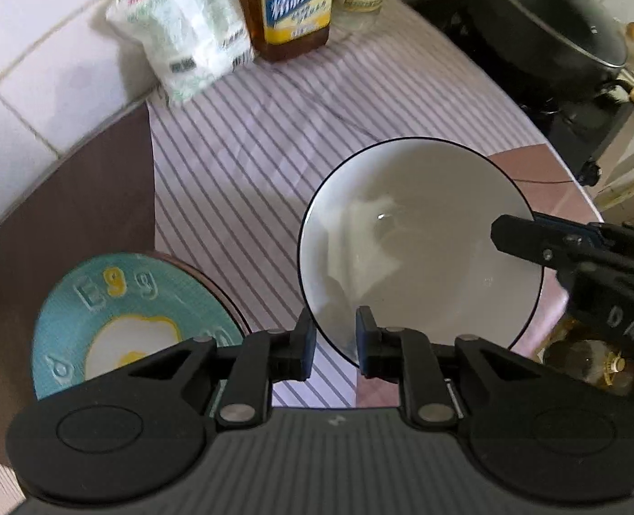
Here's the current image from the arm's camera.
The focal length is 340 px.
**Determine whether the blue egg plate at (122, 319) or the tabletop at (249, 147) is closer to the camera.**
Should be the blue egg plate.

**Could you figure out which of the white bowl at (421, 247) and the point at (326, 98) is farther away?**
The point at (326, 98) is the more distant one.

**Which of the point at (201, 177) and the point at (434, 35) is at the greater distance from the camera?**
The point at (434, 35) sits farther back.

